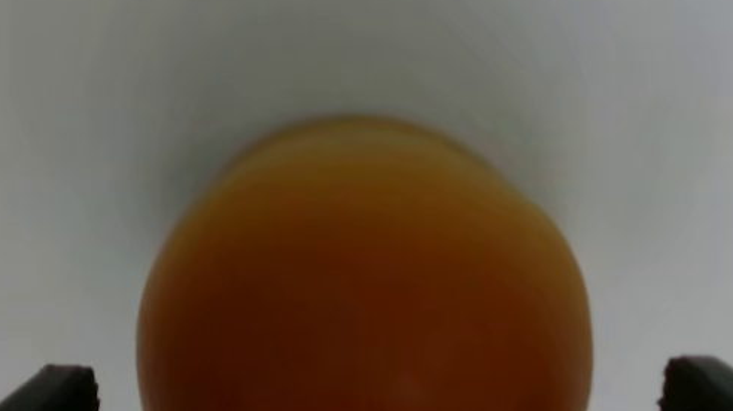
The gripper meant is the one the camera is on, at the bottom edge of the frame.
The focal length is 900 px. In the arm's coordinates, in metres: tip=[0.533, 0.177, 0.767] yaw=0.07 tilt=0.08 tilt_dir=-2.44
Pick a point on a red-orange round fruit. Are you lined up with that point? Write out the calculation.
Red-orange round fruit: pixel (364, 325)
Spot straight below the gripper: (374, 394)
Gap right in the image ≈ -0.002 m
Gap up in the image ≈ 0.014 m
Image right, in the arm's axes = (cos(yaw), sin(yaw)) = (cos(0.07), sin(0.07)) = (0.998, 0.070)
Image up, in the arm's axes = (-sin(yaw), cos(yaw)) = (-0.070, 0.998)
Move = gap right * image right + gap up * image up = -0.002 * (0.998, 0.070) + 0.014 * (-0.070, 0.998) = (-0.003, 0.014) m
New position = tip + move = (0.533, 0.177) + (-0.003, 0.014) = (0.530, 0.191) m
Length of the move = sqrt((-0.003)^2 + 0.014^2) = 0.014 m
Lined up (within 0.02 m)? 0.014 < 0.02, so yes
